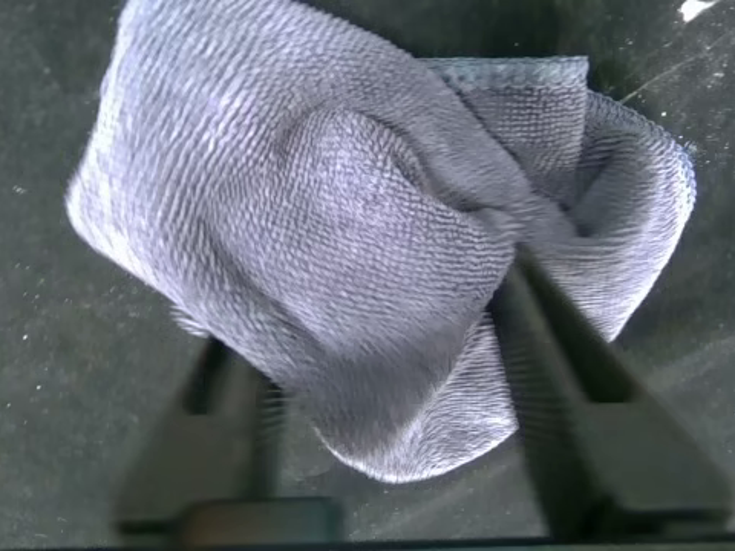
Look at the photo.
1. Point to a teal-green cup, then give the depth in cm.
teal-green cup not found
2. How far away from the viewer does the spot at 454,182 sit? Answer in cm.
10.1 centimeters
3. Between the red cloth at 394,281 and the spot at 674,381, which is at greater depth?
no red cloth in view
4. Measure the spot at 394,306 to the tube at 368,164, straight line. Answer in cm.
no tube in view
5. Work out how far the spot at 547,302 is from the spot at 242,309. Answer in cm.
5.5 centimeters
